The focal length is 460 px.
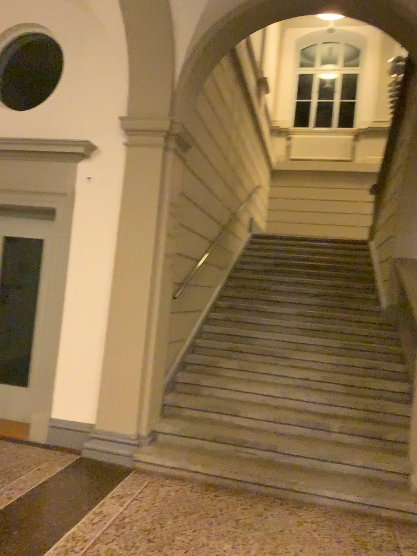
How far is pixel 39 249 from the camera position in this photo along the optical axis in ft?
15.7

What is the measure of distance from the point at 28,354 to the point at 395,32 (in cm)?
461

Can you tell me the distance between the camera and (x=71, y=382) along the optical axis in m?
4.25

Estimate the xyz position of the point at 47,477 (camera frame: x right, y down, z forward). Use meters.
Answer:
(-1.18, 1.52, 3.42)

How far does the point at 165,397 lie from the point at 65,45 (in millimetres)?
3569

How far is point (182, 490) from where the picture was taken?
3.47 m

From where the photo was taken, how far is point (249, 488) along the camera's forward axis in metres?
3.53

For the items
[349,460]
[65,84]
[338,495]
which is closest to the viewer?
[338,495]

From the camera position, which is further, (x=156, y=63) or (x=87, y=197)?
(x=87, y=197)

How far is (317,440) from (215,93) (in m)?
3.55

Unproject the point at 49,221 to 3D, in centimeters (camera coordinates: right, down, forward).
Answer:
(-161, -51, 471)

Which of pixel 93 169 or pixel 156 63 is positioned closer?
pixel 156 63

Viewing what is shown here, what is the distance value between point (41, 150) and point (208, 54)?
1783 mm

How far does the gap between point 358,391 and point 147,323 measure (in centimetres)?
219

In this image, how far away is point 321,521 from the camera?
10.6ft

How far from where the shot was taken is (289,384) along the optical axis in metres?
4.70

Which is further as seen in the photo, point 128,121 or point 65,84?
point 65,84

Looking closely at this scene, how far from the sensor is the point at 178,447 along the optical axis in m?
3.93

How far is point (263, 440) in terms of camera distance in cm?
400

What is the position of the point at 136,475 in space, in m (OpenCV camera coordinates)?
(-0.56, 1.60, 3.63)

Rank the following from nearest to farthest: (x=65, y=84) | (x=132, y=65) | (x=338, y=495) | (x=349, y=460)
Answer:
(x=338, y=495), (x=349, y=460), (x=132, y=65), (x=65, y=84)

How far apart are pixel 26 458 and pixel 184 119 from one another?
317 centimetres

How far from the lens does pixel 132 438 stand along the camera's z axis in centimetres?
400
